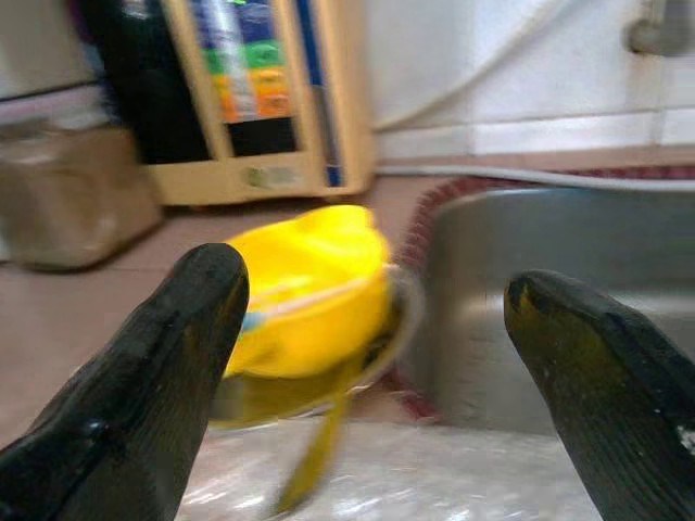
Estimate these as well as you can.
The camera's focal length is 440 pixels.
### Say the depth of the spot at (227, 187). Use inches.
16.8 in.

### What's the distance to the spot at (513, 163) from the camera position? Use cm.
48.7 cm.

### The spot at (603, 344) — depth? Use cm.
6.9 cm.

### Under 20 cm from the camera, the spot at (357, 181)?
No.

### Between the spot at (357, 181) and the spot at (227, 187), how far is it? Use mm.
128 mm.

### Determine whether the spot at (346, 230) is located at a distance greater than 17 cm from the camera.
Yes.

